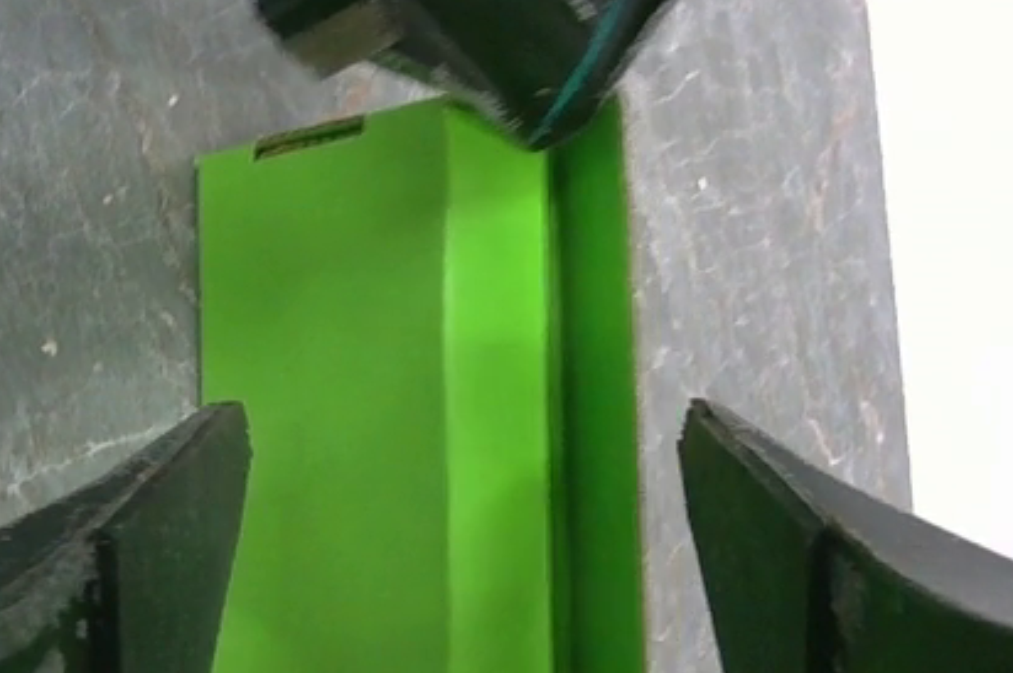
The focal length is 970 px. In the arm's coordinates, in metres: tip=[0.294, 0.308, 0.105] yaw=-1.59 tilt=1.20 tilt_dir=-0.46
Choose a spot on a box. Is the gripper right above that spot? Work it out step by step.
Box: pixel (416, 295)
Where the gripper would land: (149, 428)
Error right in the image ≈ 0.010 m
Error up in the image ≈ 0.023 m
Image right, in the arm's axes = (cos(yaw), sin(yaw)) = (cos(-1.59), sin(-1.59)) = (-0.019, -1.000)
Image up, in the arm's axes = (-sin(yaw), cos(yaw)) = (1.000, -0.019)
Move = error right · image right + error up · image up = 0.010 · (-0.019, -1.000) + 0.023 · (1.000, -0.019) = (0.023, -0.010) m
Goal = tip + move = (0.294, 0.308) + (0.023, -0.010) = (0.317, 0.298) m
Distance to move = √(0.023² + (-0.010)²) = 0.025 m
Lined up (within 0.02 m)? 0.025 ≥ 0.02, so no
